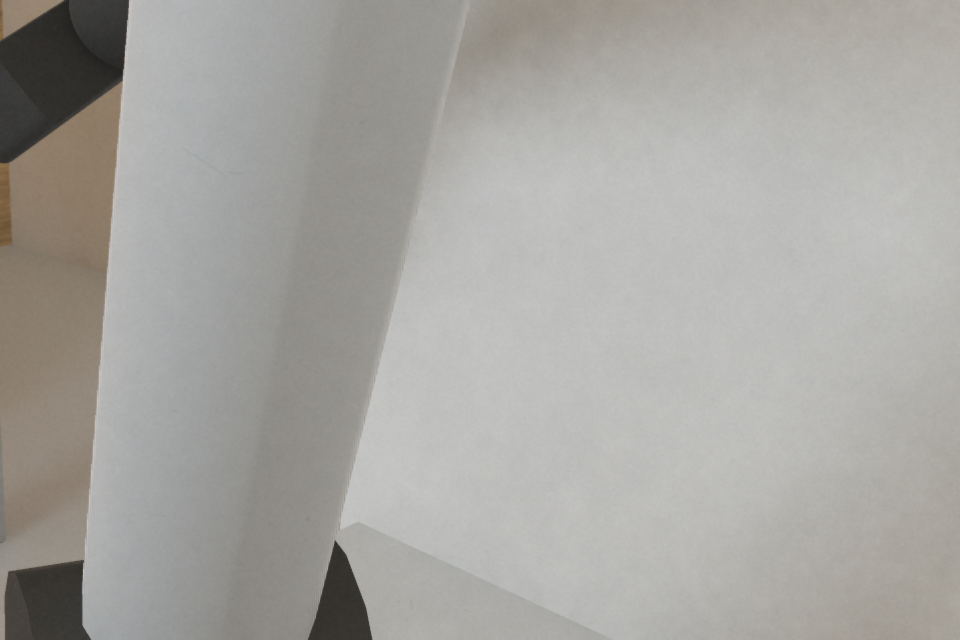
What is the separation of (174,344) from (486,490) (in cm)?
38.7

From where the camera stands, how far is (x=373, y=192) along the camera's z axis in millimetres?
231

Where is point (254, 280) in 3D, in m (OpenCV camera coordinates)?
(-0.038, -0.007, 0.236)

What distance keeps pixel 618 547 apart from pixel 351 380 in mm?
339

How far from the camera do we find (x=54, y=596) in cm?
32.3

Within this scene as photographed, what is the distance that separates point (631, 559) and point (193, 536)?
0.33 meters

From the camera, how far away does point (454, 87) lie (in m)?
0.59

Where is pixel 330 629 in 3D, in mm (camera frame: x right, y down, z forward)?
(-36, 75, 336)

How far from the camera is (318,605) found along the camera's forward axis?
0.33m

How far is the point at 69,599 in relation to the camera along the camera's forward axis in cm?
32.2

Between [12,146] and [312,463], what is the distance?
0.29m

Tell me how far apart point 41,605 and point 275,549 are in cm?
7.1

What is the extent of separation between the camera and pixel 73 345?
3.51 meters

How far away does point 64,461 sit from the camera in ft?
9.38

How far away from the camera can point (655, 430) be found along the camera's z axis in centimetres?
55.7

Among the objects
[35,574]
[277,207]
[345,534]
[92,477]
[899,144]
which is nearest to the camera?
[277,207]

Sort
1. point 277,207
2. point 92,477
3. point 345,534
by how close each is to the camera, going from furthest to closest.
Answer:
1. point 345,534
2. point 92,477
3. point 277,207

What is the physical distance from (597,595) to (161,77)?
16.53 inches

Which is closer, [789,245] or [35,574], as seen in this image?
[35,574]

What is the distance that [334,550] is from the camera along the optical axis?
0.35 metres

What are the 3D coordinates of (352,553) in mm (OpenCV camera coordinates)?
(-60, 110, 652)

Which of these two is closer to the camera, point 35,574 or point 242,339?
point 242,339
